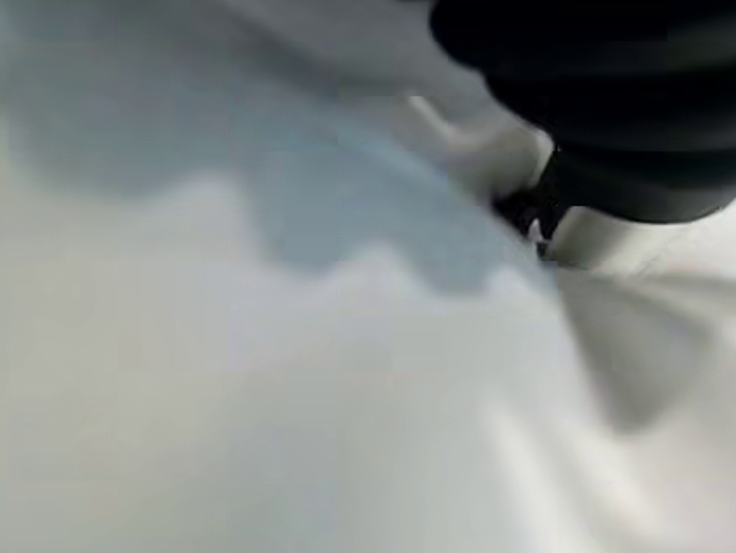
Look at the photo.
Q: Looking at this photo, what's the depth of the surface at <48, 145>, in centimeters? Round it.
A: 13 centimeters.
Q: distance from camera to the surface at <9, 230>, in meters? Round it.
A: 0.12 meters.
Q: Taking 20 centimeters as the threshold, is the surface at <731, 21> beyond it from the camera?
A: No.
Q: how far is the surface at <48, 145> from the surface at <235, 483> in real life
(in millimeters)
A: 91 millimeters.
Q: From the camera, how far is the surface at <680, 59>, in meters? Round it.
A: 0.09 meters.
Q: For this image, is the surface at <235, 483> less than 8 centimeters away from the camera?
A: No.
